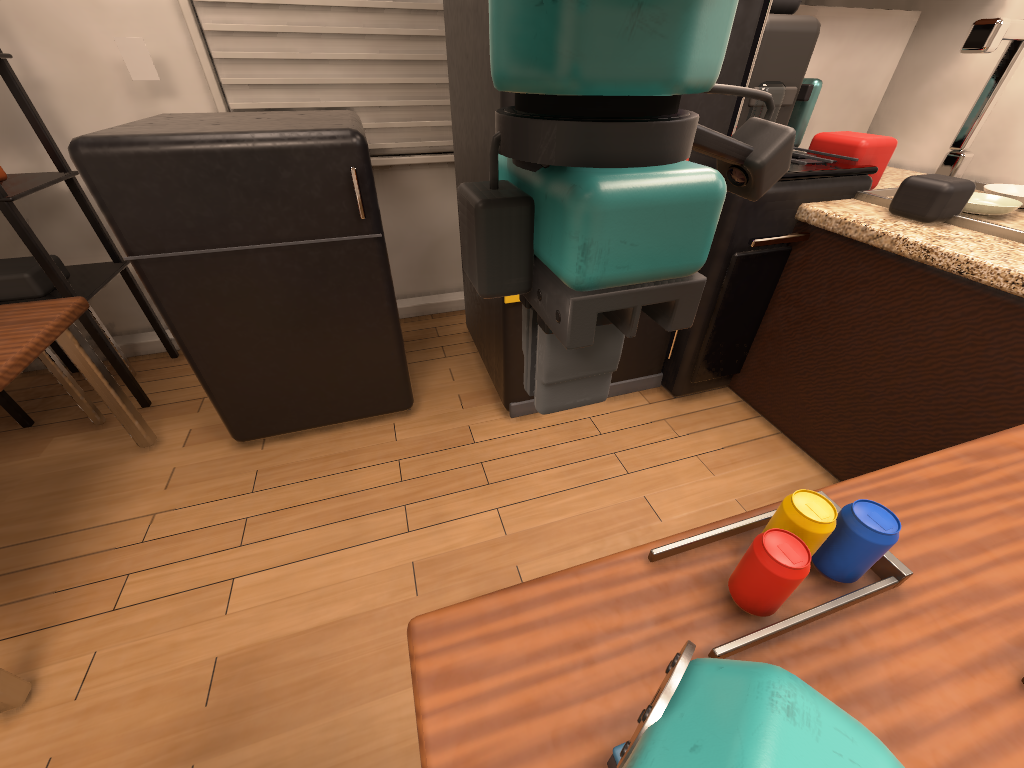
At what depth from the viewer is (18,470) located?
1.710 meters

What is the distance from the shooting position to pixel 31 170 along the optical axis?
1.893 metres

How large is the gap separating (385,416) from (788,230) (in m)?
1.909

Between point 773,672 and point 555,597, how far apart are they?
457 mm

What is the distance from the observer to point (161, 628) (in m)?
1.234

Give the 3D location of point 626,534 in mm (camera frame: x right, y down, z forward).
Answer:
(413, 543, 1489)

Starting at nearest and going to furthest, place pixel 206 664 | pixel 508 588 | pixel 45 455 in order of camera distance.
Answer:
1. pixel 508 588
2. pixel 206 664
3. pixel 45 455

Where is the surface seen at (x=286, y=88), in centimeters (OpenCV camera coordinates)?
(-106.9, -140.1, 195.8)

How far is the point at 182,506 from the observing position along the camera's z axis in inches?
61.99

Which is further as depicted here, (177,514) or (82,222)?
(82,222)

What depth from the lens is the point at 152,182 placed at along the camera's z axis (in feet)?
3.947

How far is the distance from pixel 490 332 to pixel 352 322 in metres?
0.618

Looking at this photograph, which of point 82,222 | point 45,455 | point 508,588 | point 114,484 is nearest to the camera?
point 508,588

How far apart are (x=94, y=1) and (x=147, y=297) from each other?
1302mm

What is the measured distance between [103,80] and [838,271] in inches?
123.27

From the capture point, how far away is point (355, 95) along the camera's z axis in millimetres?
2051

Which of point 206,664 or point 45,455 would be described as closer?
point 206,664

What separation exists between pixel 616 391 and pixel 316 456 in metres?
1.430

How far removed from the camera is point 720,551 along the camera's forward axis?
1.967 feet

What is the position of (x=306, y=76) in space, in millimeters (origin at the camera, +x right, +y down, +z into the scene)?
(-973, -1456, 1954)

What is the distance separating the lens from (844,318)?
1532 mm

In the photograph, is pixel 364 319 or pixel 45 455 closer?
pixel 364 319

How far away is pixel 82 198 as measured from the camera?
1.840m
